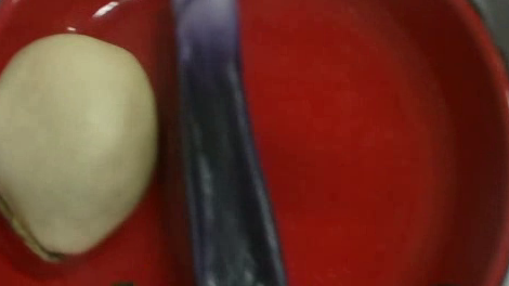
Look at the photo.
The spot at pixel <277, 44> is 0 millimeters above the table.
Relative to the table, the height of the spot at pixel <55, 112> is 64 millimeters.
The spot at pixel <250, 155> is 29 millimeters above the table.
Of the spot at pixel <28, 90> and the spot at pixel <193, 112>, the spot at pixel <28, 90> is higher.
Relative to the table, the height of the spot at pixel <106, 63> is 56 millimeters.
